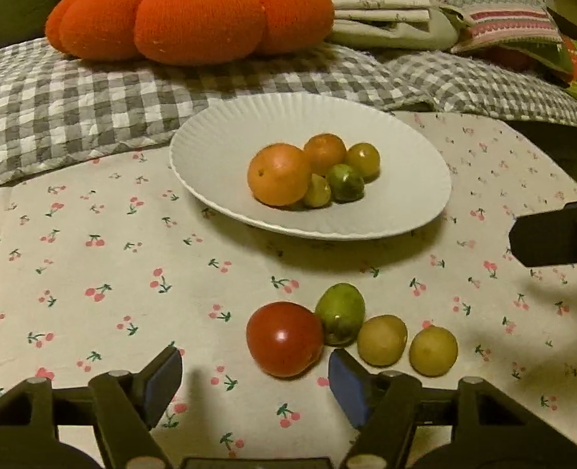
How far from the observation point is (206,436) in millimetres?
149

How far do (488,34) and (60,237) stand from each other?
28.00 inches

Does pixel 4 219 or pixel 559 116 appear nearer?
pixel 4 219

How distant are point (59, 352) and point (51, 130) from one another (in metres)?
0.220

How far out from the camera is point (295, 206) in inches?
10.38

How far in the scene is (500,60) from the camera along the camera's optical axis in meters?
0.616

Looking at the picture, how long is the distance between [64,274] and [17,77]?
284 millimetres

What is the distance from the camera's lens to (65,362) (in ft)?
0.551

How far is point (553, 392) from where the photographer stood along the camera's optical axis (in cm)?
17.4

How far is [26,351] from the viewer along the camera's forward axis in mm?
167

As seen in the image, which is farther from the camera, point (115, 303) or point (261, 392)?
point (115, 303)

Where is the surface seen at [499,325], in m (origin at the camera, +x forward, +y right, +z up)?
(0.211, 0.138, -0.055)

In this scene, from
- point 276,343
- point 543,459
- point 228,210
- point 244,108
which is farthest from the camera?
point 244,108

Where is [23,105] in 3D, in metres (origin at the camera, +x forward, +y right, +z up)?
(0.284, -0.253, 0.134)

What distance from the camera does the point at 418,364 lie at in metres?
0.179

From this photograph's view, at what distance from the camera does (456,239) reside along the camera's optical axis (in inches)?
10.76

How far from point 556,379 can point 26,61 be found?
2.324 ft

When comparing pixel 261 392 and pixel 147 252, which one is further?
pixel 147 252

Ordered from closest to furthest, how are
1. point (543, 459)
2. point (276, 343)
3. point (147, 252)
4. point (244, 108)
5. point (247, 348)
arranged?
point (543, 459), point (276, 343), point (247, 348), point (147, 252), point (244, 108)

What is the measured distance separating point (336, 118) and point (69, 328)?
0.286 metres

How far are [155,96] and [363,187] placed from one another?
0.698 feet

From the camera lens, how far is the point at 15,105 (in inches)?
11.12

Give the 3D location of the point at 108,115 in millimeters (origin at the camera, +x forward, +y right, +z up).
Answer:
(308, -164, 114)
